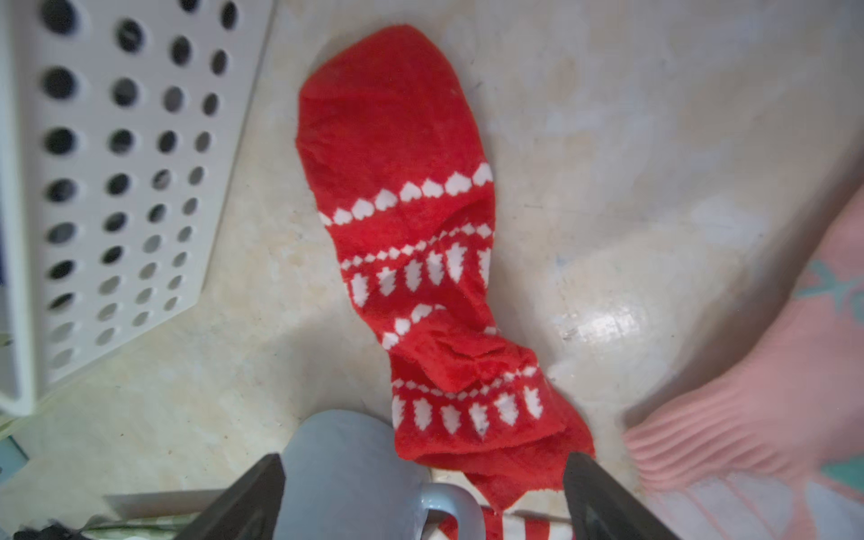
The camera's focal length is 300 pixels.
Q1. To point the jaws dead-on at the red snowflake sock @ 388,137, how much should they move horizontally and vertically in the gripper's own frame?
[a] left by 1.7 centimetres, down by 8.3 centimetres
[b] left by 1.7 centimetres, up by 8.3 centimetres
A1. [b]

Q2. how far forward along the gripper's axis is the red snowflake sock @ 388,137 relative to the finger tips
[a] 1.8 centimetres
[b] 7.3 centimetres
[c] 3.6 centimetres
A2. [b]

